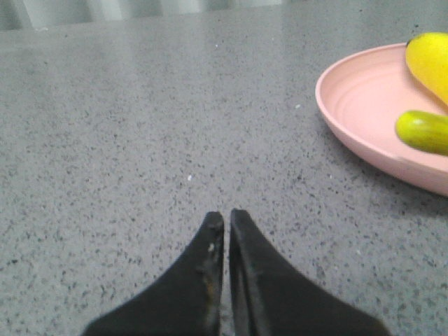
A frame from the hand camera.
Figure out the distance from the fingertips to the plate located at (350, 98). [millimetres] 200
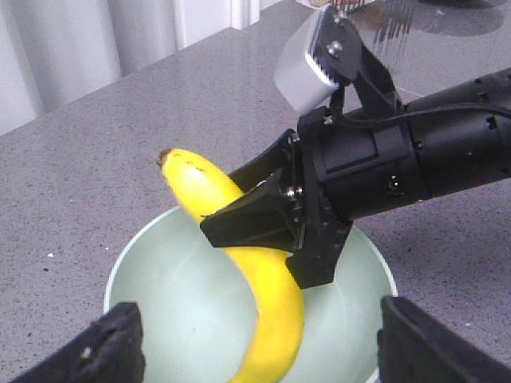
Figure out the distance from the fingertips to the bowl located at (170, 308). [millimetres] 271
